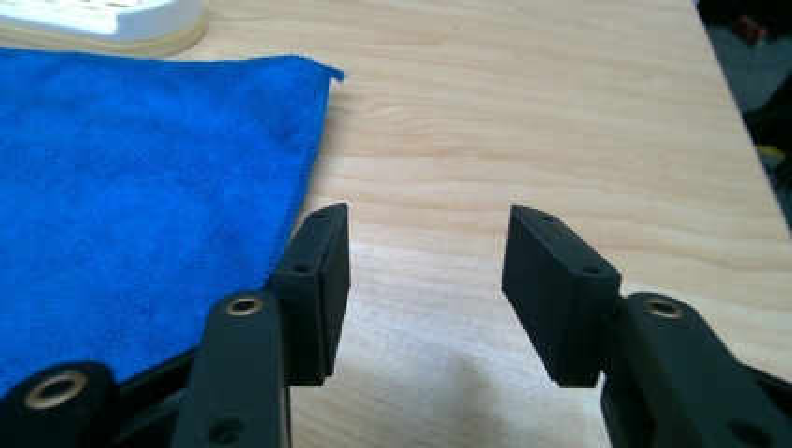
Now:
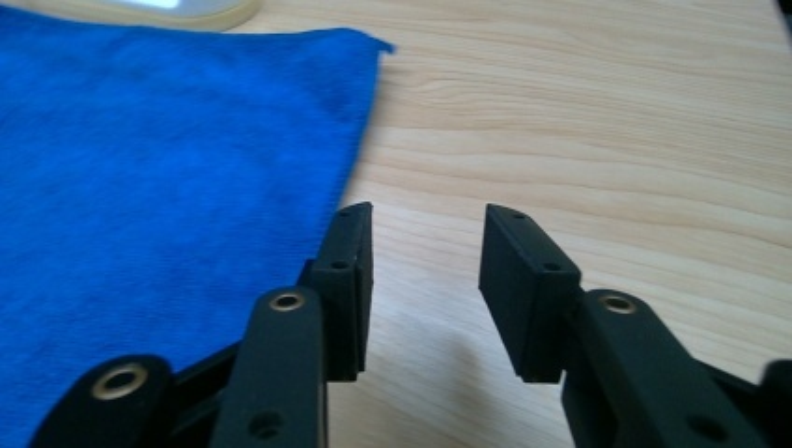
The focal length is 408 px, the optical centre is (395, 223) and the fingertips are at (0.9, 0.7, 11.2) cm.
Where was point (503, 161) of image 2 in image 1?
[455, 189]
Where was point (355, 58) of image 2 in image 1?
[304, 86]
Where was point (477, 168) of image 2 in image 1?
[429, 197]
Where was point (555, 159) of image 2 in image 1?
[506, 185]
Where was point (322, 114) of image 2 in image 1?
[270, 144]
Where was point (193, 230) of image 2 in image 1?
[130, 275]
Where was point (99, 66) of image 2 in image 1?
[29, 96]
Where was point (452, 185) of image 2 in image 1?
[405, 215]
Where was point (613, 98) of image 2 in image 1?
[560, 120]
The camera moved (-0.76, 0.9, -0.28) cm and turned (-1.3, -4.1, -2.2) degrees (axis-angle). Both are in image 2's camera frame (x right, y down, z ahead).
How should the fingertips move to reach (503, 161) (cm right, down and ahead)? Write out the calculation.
Same point in image 1: (455, 189)
Lens distortion: small
With the camera's turn undone = (455, 189) rotated by (1.3, 4.1, 2.2) degrees = (487, 182)
Disparity in y = 182 − 161 = 21 px
Pixels from centre = 182 − 223 = -41 px
Depth = (focal length × move down − pixels from centre × move ahead) / disparity = (408 × 0.9 − (-41) × (-0.28)) / 21 = (367.2 − 11.48) / 21 = 355.72 / 21 = 16.9 cm
Right of the camera = (x − centre x) × depth / focal length = (503 − 395) × 16.9 / 408 = 4.5 cm
Down from the camera = (y − centre y) × depth / focal length = (161 − 223) × 16.9 / 408 = -2.6 cm
From the fingertips = (right, down, depth) − fingertips = (4.5, -2.6, 16.9) − (0.9, 0.7, 11.2) = (3.6, -3.3, 5.7) cm
Between the fingers? no
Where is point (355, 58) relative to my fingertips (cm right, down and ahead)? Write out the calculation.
Same point in image 1: (304, 86)
Lens distortion: small
With the camera's turn undone = (304, 86) rotated by (1.3, 4.1, 2.2) degrees = (339, 75)
Disparity in y = 75 − 58 = 17 px
Pixels from centre = 75 − 223 = -148 px
Depth = (focal length × move down − pixels from centre × move ahead) / disparity = (408 × 0.9 − (-148) × (-0.28)) / 17 = (367.2 − 41.44) / 17 = 325.76 / 17 = 19.2 cm
Right of the camera = (x − centre x) × depth / focal length = (355 − 395) × 19.2 / 408 = -1.9 cm
Down from the camera = (y − centre y) × depth / focal length = (58 − 223) × 19.2 / 408 = -7.8 cm
From the fingertips = (right, down, depth) − fingertips = (-1.9, -7.8, 19.2) − (0.9, 0.7, 11.2) = (-2.8, -8.5, 8.0) cm
Between the fingers? no
